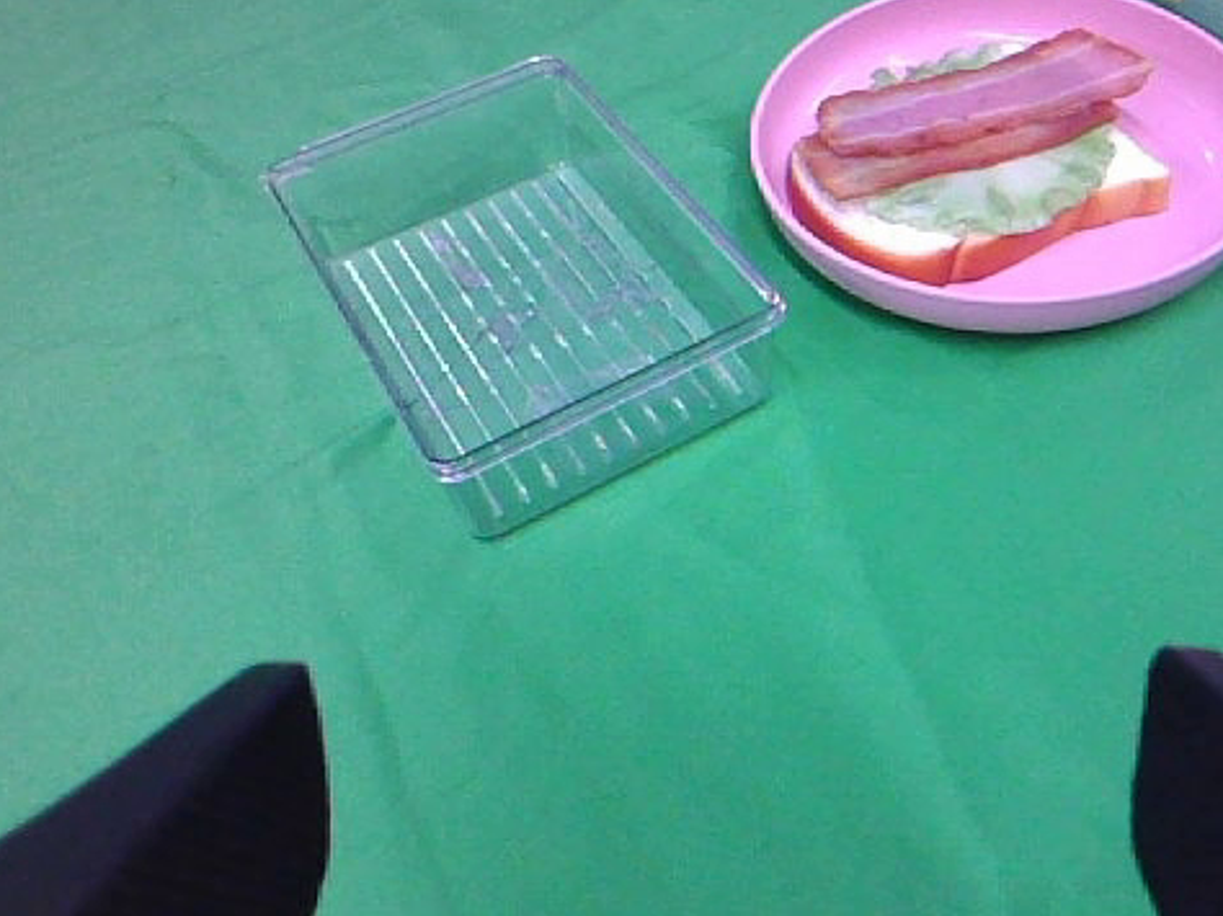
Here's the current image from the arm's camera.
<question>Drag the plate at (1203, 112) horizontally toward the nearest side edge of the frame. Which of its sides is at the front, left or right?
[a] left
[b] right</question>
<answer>[b]</answer>
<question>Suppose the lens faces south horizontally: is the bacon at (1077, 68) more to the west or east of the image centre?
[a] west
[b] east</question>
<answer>[a]</answer>
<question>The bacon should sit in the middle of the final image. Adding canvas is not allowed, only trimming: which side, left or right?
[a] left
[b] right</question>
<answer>[a]</answer>
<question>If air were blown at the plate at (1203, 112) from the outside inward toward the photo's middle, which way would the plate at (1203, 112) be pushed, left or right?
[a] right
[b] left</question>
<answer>[b]</answer>
